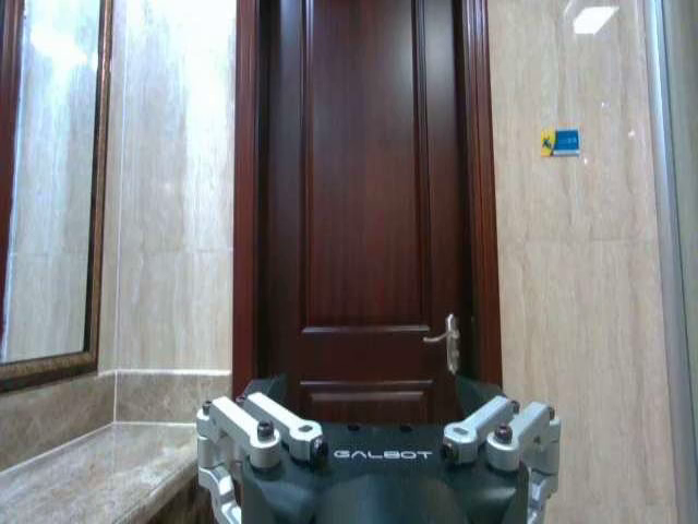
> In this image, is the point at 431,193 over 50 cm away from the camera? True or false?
true
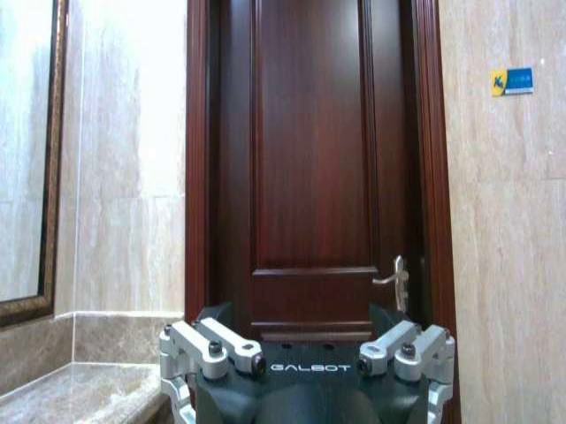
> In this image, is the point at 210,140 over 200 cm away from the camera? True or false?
false
